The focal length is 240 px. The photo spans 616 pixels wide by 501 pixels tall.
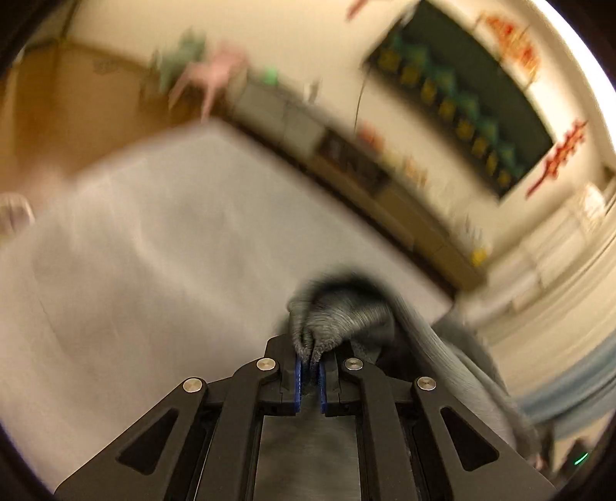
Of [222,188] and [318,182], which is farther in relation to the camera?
[318,182]

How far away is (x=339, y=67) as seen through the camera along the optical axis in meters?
1.239

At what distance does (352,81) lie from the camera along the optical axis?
129.0cm

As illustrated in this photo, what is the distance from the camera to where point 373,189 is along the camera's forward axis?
5.042 ft

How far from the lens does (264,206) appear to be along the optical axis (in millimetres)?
374

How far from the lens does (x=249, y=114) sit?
1333 mm

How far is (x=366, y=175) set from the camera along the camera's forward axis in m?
1.584

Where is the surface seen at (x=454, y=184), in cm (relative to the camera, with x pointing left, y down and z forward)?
(-115.3, -55.6, 153.2)

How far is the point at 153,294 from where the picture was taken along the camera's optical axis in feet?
0.647

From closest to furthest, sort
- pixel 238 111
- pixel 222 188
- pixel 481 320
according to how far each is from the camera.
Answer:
pixel 222 188 < pixel 238 111 < pixel 481 320

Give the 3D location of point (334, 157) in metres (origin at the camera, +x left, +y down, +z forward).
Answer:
(-0.195, -0.669, 1.509)

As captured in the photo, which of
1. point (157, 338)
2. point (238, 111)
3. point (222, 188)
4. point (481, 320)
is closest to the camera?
point (157, 338)

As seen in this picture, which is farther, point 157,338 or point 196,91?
point 196,91

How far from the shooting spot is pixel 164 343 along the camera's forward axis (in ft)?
0.585

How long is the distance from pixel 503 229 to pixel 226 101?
2529 mm

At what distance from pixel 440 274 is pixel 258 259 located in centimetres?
179.9

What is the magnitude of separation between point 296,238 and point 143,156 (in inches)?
11.08

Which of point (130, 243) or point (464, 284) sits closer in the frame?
point (130, 243)

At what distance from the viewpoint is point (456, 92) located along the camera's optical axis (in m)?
1.069

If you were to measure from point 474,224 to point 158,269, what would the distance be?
2172mm

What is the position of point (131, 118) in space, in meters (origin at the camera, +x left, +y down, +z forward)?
(1.064, -0.838, 0.974)

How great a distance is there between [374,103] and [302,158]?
66.1 cm

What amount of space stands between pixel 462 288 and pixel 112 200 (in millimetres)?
2148
